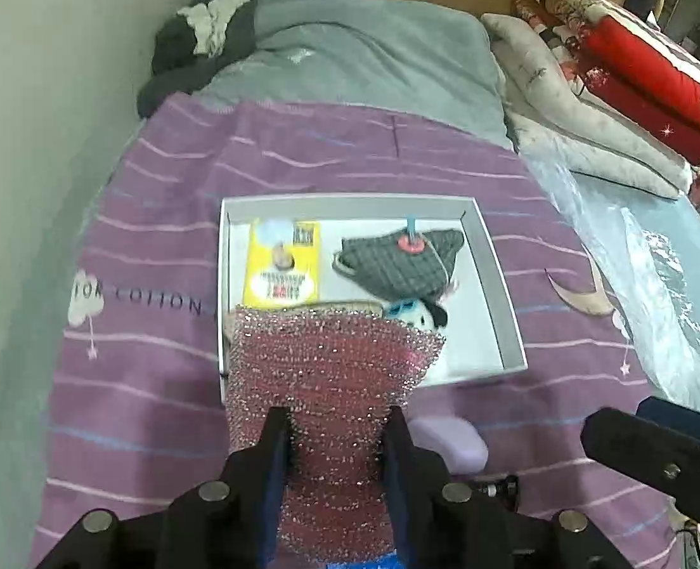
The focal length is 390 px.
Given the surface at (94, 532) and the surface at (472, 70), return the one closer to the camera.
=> the surface at (94, 532)
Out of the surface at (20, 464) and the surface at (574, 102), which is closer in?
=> the surface at (20, 464)
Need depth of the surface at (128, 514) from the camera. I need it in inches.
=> 7.9 in
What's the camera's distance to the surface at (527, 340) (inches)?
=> 14.5 in
